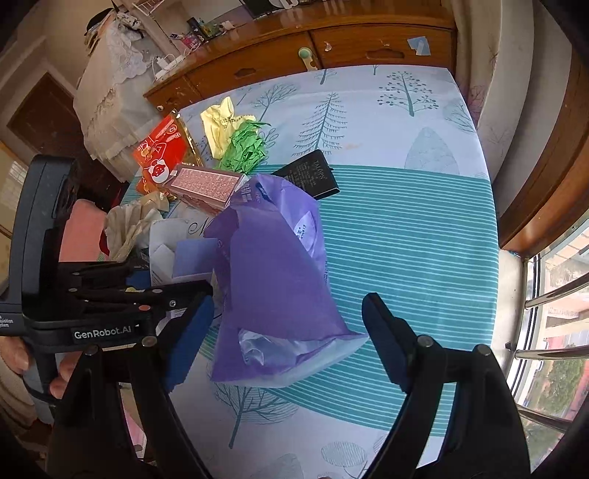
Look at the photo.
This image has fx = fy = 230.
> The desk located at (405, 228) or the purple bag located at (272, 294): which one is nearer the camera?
purple bag
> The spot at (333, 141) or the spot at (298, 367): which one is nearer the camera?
spot at (298, 367)
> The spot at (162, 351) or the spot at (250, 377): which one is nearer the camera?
spot at (162, 351)
